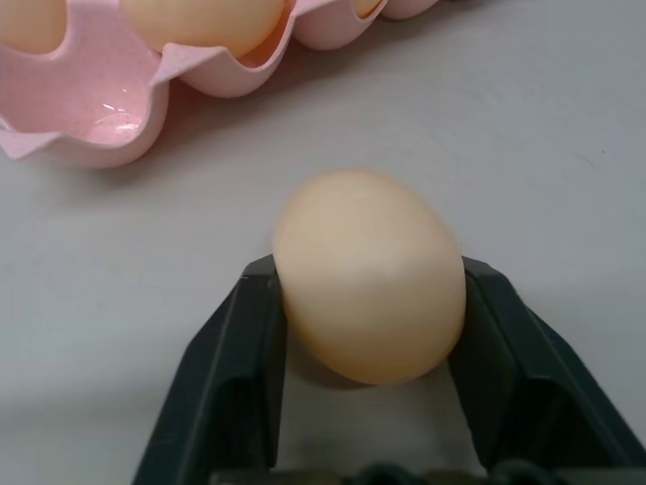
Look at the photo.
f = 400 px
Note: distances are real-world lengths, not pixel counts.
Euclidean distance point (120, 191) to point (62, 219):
2 cm
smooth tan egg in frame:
1
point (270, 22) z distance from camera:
11 cm
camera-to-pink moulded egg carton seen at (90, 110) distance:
12 cm
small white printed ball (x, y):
not in frame
